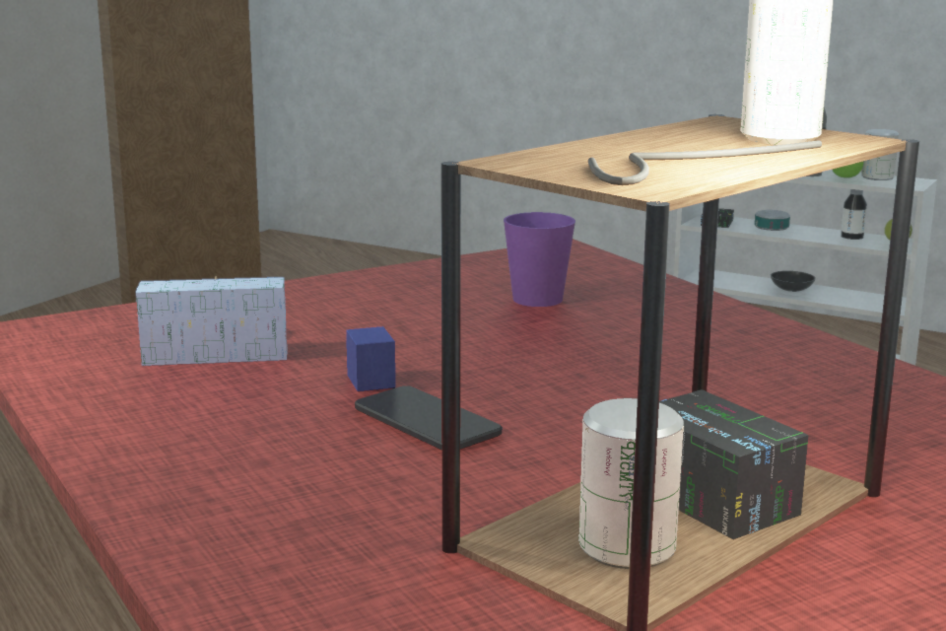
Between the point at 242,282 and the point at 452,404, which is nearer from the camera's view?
the point at 452,404

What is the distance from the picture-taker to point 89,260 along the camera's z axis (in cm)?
472.3

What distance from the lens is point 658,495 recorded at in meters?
0.926

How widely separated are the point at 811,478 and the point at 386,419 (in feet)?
1.304

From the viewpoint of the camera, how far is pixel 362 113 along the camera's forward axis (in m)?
5.225

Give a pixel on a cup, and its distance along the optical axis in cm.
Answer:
(538, 256), 156.7 cm

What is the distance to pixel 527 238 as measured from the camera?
156.0 cm

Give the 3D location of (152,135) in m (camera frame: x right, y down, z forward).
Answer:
(-1.047, -0.587, 4.146)

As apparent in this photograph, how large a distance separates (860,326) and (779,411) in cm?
323.5

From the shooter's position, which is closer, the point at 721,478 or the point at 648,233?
the point at 648,233

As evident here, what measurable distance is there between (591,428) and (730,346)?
1.860 feet

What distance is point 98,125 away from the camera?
4658 mm

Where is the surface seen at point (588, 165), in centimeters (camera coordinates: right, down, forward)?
(8.1, -10.5, 89.0)

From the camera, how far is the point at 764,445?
98.7cm

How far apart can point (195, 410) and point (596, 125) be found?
3624 millimetres

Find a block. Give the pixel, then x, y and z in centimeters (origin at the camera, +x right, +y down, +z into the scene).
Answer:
(371,359), at (-10.4, 4.5, 130.2)

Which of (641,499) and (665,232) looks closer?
(665,232)

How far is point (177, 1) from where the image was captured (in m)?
4.075

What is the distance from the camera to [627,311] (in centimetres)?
158.0
